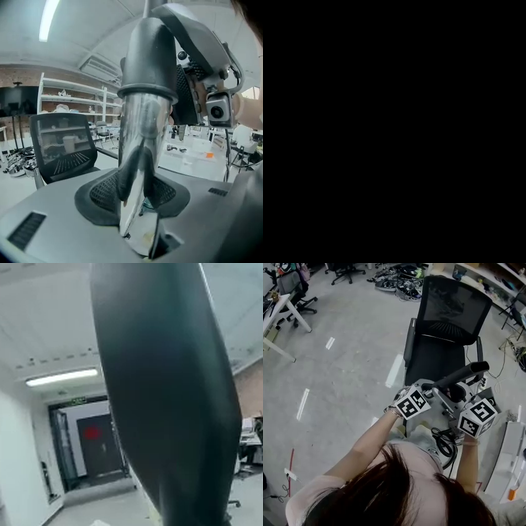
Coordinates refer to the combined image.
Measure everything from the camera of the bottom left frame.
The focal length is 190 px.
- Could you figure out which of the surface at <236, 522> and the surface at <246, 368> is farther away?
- the surface at <246, 368>
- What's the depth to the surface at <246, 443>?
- roughly 3.37m
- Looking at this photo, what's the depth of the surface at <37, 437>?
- roughly 4.80m
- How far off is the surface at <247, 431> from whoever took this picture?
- roughly 3.71m
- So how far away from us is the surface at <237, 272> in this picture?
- roughly 2.00m
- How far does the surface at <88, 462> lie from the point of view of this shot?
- roughly 5.64m
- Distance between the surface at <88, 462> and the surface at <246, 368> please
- roughly 5.20m
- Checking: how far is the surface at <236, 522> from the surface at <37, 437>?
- roughly 4.81m
